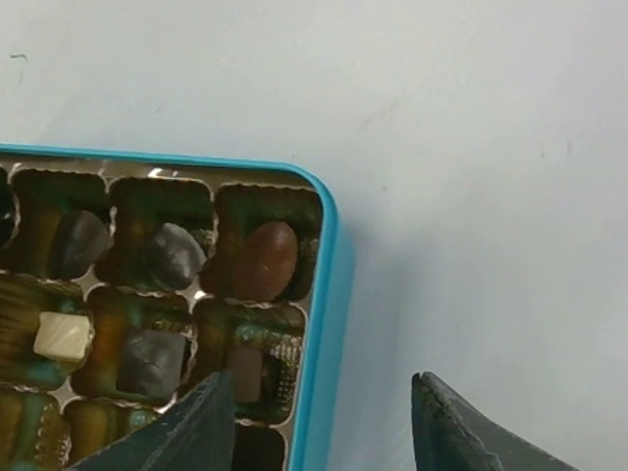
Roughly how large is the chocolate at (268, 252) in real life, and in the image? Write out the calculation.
Physical span ≈ 3.2 cm
Edges: (256, 301), (276, 221)
Apparent span = √((276 − 256)² + (301 − 221)²) = 82 px
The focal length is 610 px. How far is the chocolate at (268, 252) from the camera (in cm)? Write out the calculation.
Distance from the camera = focal length × physical span / apparent span = 610 × 3.2 / 82 = 23.8 cm
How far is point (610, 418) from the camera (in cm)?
23.9
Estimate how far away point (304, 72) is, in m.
0.285
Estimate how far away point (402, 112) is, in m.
0.275
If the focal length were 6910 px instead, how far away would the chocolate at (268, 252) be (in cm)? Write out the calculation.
Distance from the camera = focal length × physical span / apparent span = 6910 × 3.2 / 82 = 269.7 cm
